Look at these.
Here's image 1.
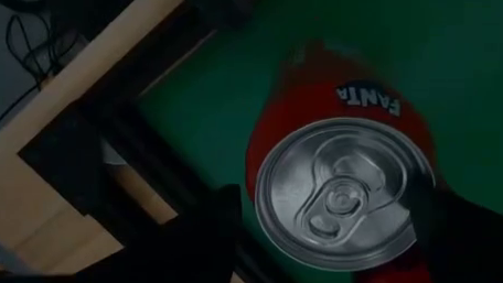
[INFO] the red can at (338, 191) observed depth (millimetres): 106
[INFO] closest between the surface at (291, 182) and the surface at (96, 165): surface at (291, 182)
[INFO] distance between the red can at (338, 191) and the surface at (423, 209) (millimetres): 25
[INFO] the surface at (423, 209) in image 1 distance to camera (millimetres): 93
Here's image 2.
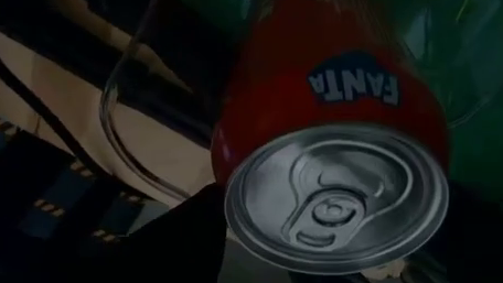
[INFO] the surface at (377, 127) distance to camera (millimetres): 77
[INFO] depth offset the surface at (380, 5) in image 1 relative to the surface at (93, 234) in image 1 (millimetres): -108
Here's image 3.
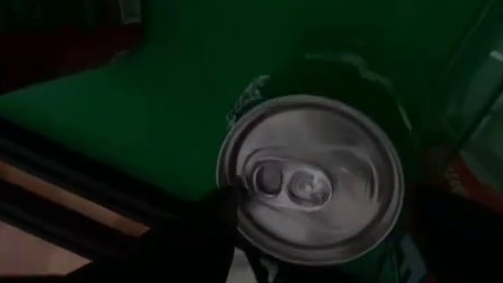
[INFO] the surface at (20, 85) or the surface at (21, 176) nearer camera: surface at (20, 85)
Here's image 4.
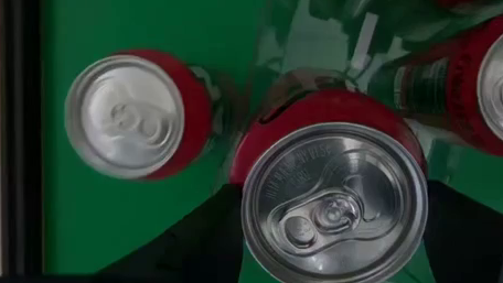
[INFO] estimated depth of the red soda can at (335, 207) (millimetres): 96
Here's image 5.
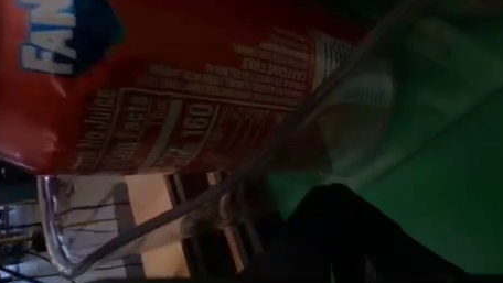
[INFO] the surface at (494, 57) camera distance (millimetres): 113
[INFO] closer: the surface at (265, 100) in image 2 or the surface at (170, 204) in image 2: surface at (265, 100) in image 2
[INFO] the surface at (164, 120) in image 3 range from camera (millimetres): 250
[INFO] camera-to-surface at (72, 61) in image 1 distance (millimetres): 244
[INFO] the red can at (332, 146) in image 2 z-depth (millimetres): 82
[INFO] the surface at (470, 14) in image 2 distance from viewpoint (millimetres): 167
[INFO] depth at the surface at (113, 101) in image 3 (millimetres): 252
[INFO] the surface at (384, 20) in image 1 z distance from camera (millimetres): 199
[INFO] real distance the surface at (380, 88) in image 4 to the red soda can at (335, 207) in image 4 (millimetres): 188
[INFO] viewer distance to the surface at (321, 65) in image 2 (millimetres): 86
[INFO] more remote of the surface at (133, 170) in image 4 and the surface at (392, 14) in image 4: surface at (392, 14) in image 4
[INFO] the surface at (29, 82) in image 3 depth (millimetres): 159
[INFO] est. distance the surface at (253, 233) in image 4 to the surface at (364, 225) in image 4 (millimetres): 31
